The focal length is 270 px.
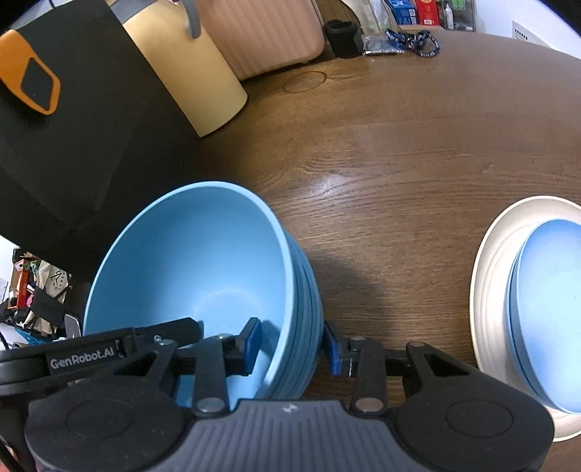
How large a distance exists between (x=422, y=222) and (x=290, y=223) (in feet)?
0.43

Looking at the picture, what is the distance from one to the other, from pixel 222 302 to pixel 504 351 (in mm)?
210

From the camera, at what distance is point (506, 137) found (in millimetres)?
219

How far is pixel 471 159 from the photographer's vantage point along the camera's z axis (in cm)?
22.6

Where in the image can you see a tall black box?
(54, 145)

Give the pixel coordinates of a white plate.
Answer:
(487, 290)

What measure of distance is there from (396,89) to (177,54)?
1.050 feet

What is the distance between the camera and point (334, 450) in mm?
43

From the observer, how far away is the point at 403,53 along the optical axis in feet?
1.13

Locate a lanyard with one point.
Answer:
[414, 39]

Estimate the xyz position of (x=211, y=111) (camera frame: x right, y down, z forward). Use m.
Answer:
(-0.129, -0.249, 0.376)

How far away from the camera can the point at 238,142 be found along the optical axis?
0.37m

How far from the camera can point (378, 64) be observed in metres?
0.35

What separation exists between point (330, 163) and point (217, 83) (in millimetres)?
245

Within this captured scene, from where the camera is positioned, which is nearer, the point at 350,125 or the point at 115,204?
the point at 115,204

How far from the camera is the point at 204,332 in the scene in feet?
0.59

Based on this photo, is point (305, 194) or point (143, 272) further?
point (305, 194)

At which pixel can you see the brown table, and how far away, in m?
(399, 145), 0.266 m

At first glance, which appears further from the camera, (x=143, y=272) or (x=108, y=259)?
(x=143, y=272)

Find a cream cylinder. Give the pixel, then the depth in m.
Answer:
(189, 73), 0.309 m

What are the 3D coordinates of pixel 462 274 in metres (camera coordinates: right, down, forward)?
(0.141, 0.008, 0.192)

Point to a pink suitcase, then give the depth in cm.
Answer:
[261,32], 34.6 cm

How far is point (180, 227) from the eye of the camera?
0.572 ft
